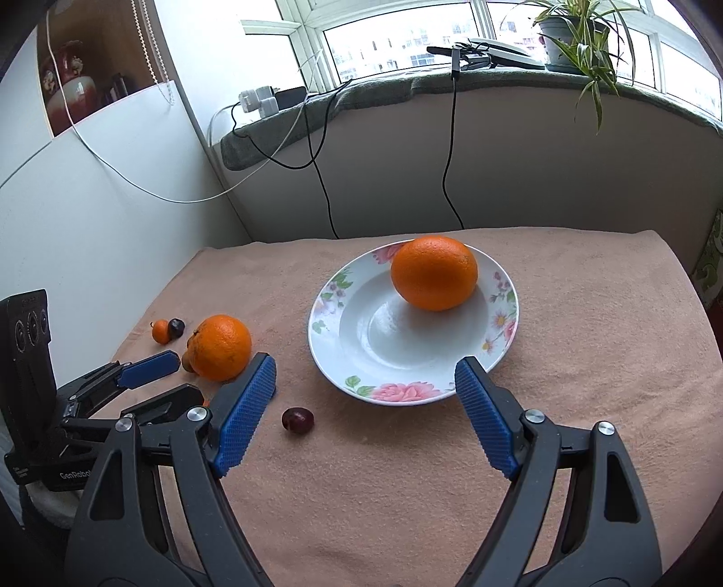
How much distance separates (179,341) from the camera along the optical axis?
0.325 metres

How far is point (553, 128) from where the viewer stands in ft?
0.971

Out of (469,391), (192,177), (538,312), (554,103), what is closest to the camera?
(469,391)

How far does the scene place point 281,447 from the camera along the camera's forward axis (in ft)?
0.611

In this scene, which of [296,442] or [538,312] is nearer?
[296,442]

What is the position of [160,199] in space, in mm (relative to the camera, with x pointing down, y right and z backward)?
(-166, -393, -416)

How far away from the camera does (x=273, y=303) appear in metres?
0.323

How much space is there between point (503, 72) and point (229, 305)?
515 mm

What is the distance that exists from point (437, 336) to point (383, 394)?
7.5 cm

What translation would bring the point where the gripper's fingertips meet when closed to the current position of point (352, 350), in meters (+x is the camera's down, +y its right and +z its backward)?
(0.018, -0.010, -0.099)

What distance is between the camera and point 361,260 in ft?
0.941

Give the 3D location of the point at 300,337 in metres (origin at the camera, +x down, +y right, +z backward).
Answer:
(0.053, -0.063, -0.273)

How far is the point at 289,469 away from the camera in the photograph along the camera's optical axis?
0.564ft

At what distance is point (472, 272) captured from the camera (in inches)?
8.20

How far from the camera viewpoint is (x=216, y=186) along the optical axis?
54.9 centimetres

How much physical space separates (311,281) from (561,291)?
0.911ft

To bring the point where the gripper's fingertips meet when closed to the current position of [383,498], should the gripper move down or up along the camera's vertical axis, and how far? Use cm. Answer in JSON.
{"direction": "down", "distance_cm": 10.2}

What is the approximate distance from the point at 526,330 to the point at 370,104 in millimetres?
377

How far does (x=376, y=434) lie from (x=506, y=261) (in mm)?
215

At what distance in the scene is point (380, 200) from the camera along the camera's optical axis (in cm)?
47.3

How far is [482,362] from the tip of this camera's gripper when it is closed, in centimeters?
9.2

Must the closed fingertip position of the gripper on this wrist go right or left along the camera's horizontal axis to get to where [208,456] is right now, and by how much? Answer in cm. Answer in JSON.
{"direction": "left", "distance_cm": 4.4}

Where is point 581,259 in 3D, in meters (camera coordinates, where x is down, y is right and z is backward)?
(-0.028, 0.239, -0.235)

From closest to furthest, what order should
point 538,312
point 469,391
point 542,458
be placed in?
point 542,458
point 469,391
point 538,312

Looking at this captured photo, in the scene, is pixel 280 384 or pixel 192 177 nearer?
pixel 280 384

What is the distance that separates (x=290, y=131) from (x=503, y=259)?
0.382 m
